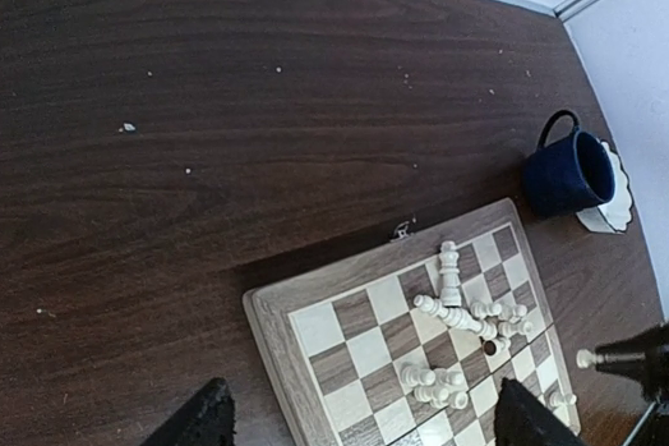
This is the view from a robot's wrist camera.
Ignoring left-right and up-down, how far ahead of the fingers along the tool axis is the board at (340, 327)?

16.0 cm

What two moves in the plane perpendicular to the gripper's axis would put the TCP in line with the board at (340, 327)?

Left: 1.7 cm / down: 12.6 cm

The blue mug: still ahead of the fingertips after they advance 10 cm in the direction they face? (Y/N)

Y

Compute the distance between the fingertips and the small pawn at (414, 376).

23.3 cm

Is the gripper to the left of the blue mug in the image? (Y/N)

Y

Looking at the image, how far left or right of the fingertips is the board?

Left: 1.7 cm

